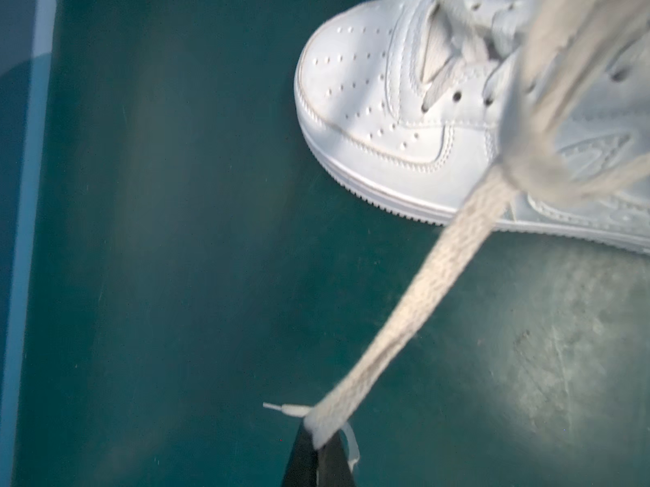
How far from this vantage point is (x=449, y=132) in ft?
0.445

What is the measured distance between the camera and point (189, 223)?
253 mm

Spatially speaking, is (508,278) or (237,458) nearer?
(508,278)

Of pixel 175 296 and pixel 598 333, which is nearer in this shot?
pixel 598 333

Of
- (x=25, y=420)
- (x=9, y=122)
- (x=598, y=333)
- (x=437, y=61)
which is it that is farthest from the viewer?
(x=25, y=420)

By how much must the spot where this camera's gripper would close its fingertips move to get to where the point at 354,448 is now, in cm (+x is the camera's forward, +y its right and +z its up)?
(11.7, 2.8, -9.3)

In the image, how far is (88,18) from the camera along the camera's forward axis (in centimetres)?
29.1

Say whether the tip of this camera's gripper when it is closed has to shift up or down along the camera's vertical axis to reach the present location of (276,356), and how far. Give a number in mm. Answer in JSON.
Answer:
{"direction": "down", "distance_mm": 32}

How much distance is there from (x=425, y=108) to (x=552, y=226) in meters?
0.084

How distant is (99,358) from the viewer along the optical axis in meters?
0.291

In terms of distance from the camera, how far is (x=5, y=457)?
13.80 inches

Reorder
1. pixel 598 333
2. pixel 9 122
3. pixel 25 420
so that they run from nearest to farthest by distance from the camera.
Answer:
pixel 598 333, pixel 9 122, pixel 25 420

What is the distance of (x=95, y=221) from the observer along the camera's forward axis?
0.952ft

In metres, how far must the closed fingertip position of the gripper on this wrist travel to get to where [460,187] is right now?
0.127

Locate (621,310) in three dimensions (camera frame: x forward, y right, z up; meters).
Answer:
(0.163, 0.172, -0.037)

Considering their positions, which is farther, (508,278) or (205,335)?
(205,335)

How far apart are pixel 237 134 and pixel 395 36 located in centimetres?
14.5

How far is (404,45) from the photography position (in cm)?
13.8

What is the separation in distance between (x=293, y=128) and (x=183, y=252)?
0.483 ft

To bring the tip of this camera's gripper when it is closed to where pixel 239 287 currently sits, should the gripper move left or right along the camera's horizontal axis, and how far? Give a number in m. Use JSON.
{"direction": "left", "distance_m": 0.072}

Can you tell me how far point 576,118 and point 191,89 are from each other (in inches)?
10.59

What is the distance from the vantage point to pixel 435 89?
13.2 cm

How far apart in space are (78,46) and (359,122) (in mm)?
336

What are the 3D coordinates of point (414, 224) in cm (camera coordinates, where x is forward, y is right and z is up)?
(19.6, 6.2, 1.1)

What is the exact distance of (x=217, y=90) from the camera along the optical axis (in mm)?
244

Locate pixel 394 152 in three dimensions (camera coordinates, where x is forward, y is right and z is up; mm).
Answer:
(153, 37, 44)

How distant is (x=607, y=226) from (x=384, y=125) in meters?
0.106
